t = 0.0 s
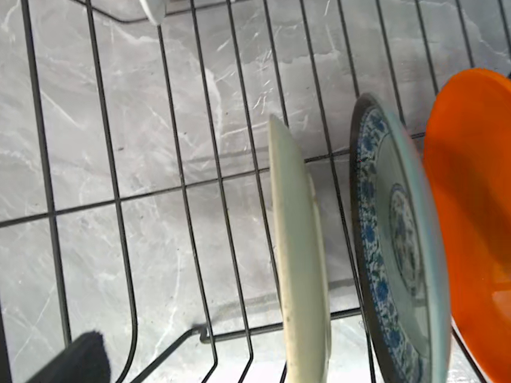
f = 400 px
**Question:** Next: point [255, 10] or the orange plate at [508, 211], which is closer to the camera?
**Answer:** orange plate at [508, 211]

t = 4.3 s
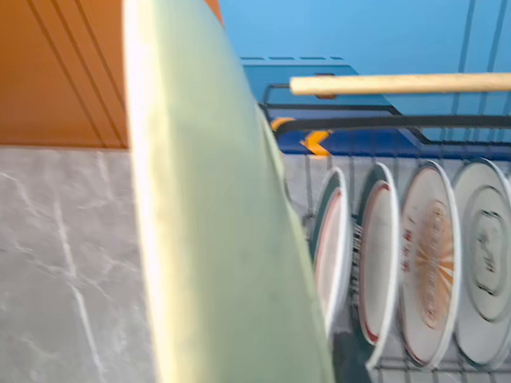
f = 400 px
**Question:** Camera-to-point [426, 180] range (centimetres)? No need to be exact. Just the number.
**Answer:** 40

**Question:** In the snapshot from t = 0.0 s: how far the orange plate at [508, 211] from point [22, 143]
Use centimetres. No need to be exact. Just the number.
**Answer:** 35

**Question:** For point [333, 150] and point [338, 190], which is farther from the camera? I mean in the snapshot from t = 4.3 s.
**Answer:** point [333, 150]

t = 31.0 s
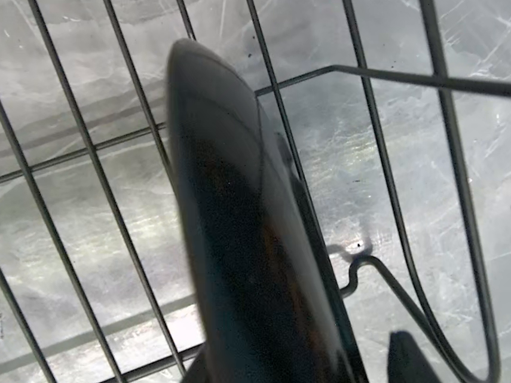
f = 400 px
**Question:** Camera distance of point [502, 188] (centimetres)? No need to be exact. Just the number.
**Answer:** 21

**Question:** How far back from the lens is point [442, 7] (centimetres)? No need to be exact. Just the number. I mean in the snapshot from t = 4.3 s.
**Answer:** 44

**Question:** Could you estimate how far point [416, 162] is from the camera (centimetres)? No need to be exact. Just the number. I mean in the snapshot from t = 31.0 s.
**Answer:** 20

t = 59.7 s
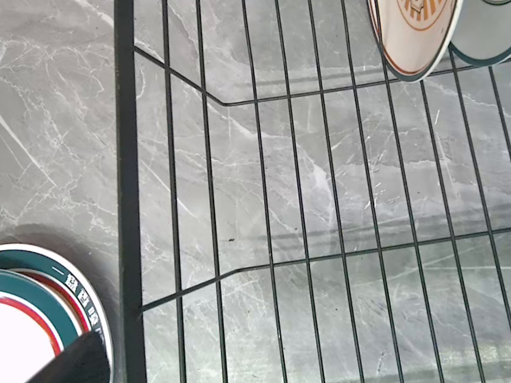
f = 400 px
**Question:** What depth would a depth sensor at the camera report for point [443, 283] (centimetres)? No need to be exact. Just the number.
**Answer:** 29

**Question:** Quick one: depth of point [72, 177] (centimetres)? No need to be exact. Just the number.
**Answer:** 38

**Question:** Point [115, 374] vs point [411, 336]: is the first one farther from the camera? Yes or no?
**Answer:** yes

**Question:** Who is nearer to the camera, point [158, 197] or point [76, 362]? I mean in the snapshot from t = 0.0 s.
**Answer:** point [76, 362]

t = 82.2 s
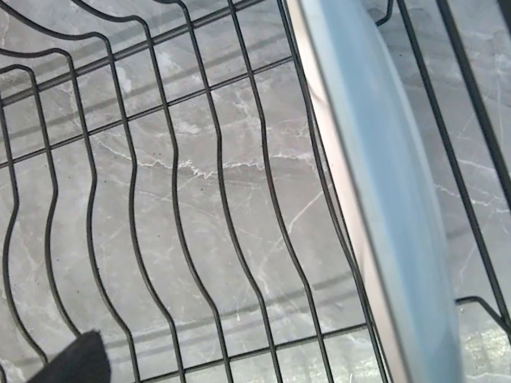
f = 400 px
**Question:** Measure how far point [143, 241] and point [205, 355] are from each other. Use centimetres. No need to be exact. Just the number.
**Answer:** 7

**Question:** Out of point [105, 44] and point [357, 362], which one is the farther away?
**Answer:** point [105, 44]

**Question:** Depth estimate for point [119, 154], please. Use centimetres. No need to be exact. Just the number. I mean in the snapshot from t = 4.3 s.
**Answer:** 72

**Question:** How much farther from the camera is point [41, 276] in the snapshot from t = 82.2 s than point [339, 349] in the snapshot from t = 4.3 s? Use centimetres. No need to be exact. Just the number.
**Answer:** 20

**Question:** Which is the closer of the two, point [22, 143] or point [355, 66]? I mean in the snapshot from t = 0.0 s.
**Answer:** point [355, 66]

